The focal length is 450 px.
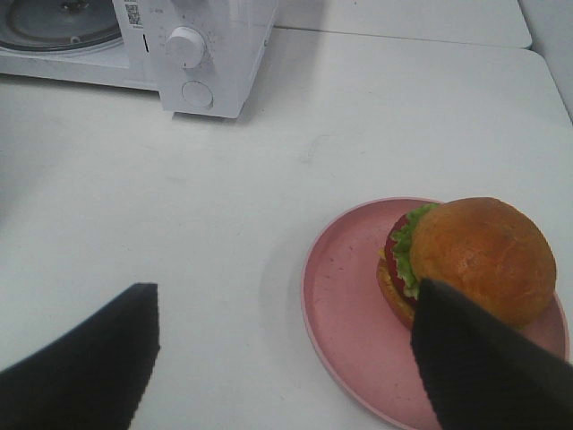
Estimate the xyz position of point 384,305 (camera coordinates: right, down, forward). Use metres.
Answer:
(0.083, 0.091, 0.377)

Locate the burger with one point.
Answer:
(474, 255)

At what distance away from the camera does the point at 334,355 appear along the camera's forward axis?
13.69 inches

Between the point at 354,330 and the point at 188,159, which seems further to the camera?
the point at 188,159

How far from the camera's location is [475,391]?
0.089 meters

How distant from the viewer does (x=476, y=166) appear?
19.70 inches

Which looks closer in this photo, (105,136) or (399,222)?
(399,222)

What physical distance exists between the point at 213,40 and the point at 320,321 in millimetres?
291

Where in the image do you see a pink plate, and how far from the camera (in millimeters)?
[345,296], 382 millimeters

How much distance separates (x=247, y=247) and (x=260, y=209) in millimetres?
49

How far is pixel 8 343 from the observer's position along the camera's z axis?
365mm

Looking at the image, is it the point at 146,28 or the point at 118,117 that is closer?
the point at 146,28

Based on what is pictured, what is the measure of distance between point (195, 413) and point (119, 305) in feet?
0.880

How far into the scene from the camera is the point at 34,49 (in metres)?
0.546

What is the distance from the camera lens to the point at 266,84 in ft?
1.957

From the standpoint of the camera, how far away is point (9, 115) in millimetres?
550

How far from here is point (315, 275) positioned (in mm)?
388

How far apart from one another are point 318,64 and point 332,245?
321 millimetres

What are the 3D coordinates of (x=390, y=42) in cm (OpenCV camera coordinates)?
(15.5, -22.9, 66.6)
